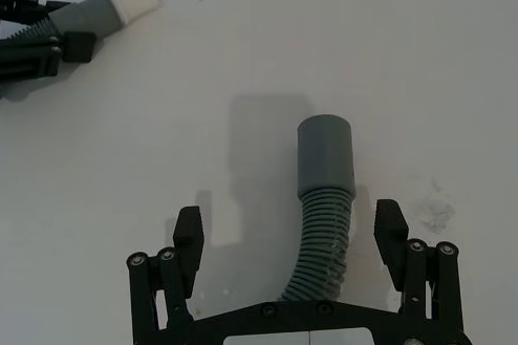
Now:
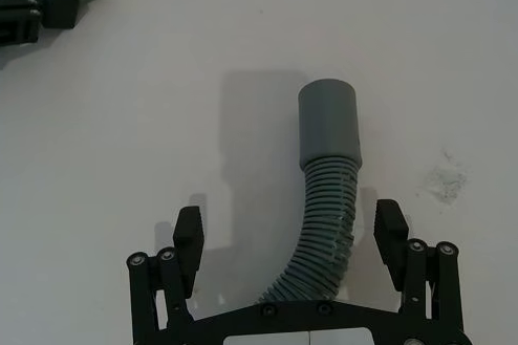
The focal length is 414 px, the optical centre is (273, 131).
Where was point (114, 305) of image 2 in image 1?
[122, 325]
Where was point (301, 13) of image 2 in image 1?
[302, 50]
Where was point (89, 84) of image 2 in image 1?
[103, 115]
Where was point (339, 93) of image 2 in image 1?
[335, 129]
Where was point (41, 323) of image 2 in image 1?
[53, 341]
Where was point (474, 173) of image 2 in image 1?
[462, 204]
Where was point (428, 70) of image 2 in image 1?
[420, 106]
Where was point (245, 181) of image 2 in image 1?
[247, 209]
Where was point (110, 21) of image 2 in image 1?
[124, 56]
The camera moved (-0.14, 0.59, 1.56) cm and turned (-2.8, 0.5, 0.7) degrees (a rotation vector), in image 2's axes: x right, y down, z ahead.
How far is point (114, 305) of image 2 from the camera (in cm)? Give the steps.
Match in image 1: (122, 325)
Lens distortion: small
Without the rotation = (122, 325) rotated by (2.8, -0.5, -0.7) degrees = (123, 303)
Parallax in x = 123 - 114 = 9 px, too small to triangulate
Estimated depth ~ 18.4 cm
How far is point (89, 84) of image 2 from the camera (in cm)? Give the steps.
Match in image 1: (103, 115)
Lens distortion: small
Without the rotation = (103, 115) rotated by (2.8, -0.5, -0.7) degrees = (98, 97)
Parallax in y = 97 - 84 = 13 px
Pixels from centre = 97 - 131 = -34 px
Depth = (focal length * move down - pixels from centre * move ahead) / parallax = (414 * 0.59 - (-34) * 1.56) / 13 = (244.26 - (-53.04)) / 13 = 297.3 / 13 = 22.9 cm
